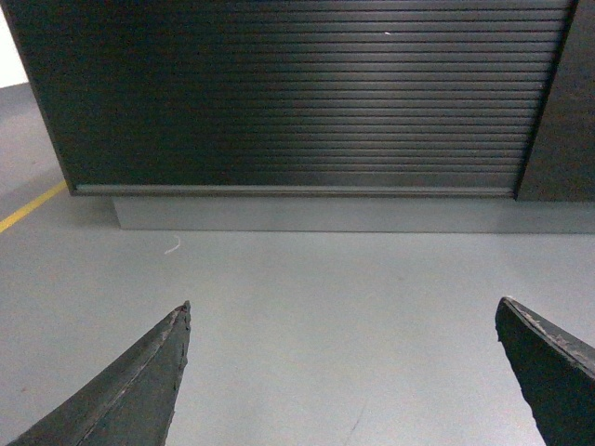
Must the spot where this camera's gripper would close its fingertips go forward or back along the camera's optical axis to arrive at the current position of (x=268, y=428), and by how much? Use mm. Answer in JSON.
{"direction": "forward", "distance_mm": 571}

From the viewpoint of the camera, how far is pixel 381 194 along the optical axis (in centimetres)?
112.1

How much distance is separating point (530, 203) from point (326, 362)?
82.7cm

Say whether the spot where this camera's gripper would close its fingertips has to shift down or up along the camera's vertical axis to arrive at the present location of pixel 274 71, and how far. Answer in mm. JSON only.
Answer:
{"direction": "up", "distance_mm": 429}

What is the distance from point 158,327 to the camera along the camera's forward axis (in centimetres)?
8.8

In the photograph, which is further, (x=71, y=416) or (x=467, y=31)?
(x=467, y=31)

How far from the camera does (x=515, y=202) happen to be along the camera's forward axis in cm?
115.6

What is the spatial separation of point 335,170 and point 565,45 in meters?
0.616

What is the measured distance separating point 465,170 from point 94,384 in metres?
1.108

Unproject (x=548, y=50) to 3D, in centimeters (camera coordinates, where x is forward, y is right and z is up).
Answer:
(87.6, 57.5, 42.5)

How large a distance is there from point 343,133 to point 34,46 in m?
0.825

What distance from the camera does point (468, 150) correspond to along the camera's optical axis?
101.4 centimetres

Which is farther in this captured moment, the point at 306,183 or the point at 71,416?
the point at 306,183

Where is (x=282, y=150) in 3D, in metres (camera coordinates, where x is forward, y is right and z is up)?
(1.053, -0.064, 0.228)

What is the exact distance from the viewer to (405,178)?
1.075 m

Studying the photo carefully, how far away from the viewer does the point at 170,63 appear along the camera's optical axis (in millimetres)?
958

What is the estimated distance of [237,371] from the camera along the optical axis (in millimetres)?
800

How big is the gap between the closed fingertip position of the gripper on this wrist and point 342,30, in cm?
93.8

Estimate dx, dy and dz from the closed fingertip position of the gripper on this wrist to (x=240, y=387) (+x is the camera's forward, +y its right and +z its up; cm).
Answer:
(66.6, -14.2, -30.2)

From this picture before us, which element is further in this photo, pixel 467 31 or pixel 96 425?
pixel 467 31

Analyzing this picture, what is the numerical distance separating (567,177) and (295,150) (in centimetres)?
75.0

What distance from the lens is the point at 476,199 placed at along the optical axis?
1.163 meters

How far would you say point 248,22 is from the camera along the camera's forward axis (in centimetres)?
89.0

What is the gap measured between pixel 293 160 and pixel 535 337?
1016mm

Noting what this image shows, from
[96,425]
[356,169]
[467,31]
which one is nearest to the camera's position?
[96,425]

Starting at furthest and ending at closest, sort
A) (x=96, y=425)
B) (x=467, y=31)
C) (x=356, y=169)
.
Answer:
(x=356, y=169) → (x=467, y=31) → (x=96, y=425)

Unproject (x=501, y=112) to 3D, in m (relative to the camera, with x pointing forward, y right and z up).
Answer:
(0.955, 0.505, 0.303)
